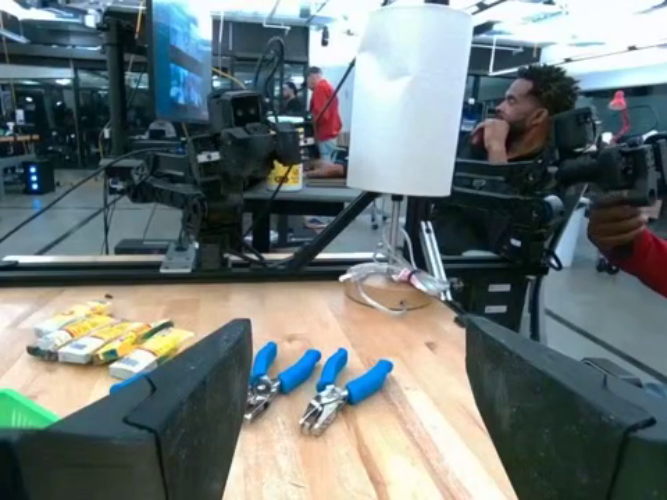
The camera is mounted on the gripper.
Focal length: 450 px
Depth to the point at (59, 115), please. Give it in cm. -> 467.3 centimetres
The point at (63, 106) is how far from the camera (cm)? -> 466.5 centimetres
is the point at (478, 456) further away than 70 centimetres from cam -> No
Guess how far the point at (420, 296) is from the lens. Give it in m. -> 0.688 metres
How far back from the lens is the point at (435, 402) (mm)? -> 445 millimetres
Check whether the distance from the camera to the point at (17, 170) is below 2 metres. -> No
